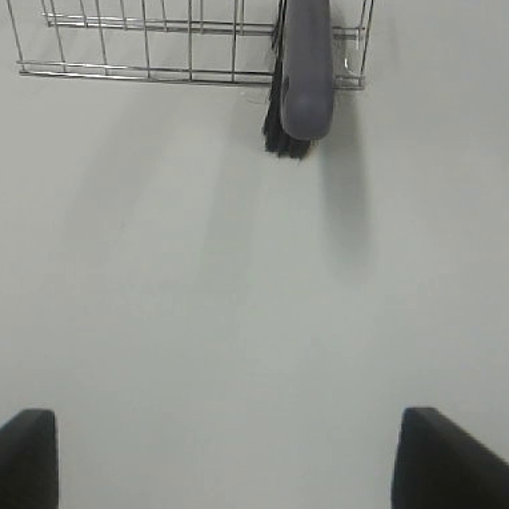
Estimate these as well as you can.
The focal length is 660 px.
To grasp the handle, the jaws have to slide right.
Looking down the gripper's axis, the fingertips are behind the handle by 27.7 cm.
